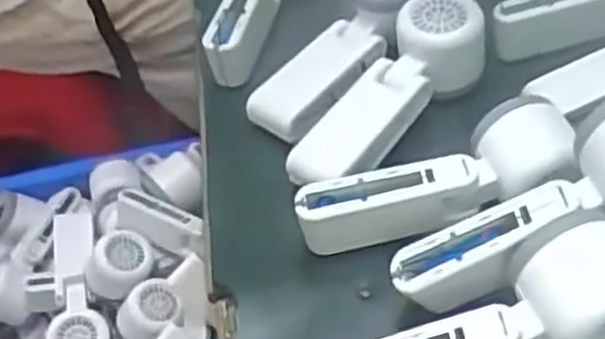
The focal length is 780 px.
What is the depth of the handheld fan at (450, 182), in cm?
44.6
